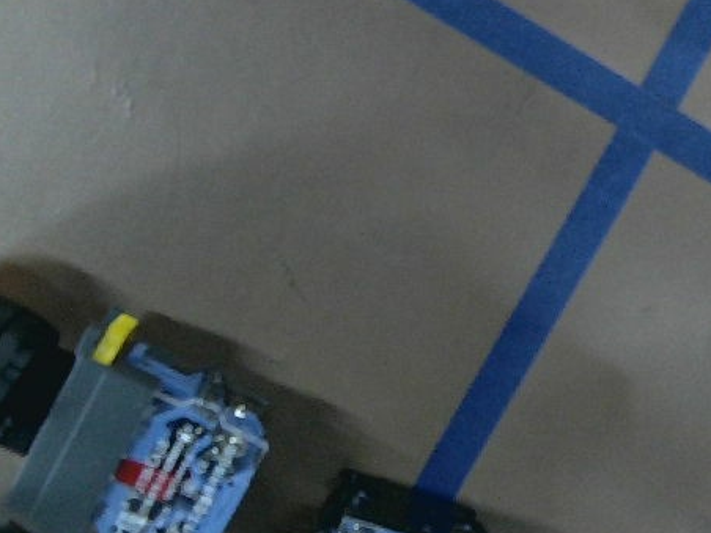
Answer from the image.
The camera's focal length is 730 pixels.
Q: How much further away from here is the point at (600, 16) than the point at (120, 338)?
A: 2.3 cm.
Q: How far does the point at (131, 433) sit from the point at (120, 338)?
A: 1.8 cm.
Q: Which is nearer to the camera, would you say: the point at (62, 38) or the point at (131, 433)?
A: The point at (131, 433).
